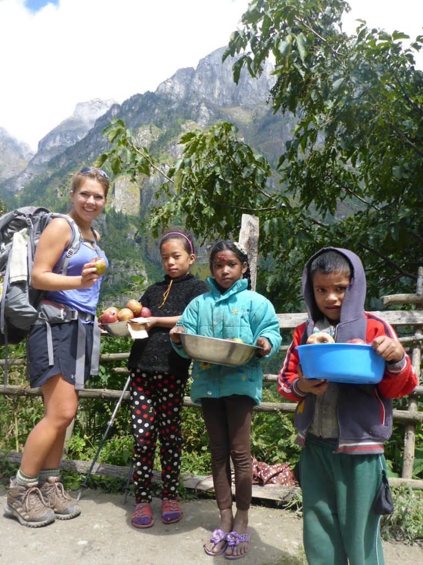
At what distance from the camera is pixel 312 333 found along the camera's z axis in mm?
1905

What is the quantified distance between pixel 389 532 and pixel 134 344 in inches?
79.3

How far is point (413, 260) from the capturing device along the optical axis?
4.69 m

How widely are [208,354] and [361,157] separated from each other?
10.5ft

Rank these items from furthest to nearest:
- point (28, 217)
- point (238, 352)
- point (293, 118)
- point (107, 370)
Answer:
point (293, 118) > point (107, 370) > point (28, 217) > point (238, 352)

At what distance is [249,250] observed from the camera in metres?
3.61

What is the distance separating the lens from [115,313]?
9.50 feet

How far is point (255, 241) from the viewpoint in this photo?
3648 millimetres

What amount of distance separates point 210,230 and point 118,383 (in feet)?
6.48

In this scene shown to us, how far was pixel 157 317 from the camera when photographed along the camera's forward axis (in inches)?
114

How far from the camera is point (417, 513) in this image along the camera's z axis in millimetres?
2758

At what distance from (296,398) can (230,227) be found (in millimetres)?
2959

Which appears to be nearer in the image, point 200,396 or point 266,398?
point 200,396

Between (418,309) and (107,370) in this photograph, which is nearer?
(418,309)

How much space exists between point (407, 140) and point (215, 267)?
2.26m

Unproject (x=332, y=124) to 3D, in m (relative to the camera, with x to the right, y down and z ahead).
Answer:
(1.04, -1.36, 3.79)

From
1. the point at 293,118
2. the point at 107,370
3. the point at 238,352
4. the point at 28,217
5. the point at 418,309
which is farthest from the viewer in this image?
the point at 293,118

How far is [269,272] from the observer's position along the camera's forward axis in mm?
4840

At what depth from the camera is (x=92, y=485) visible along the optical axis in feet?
11.2

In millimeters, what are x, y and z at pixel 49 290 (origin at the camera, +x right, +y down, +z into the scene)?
(-995, 49, 2691)

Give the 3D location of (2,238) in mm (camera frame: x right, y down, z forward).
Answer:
(-1353, -283, 2842)

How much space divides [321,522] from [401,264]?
3350 mm

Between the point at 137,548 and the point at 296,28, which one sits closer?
the point at 137,548
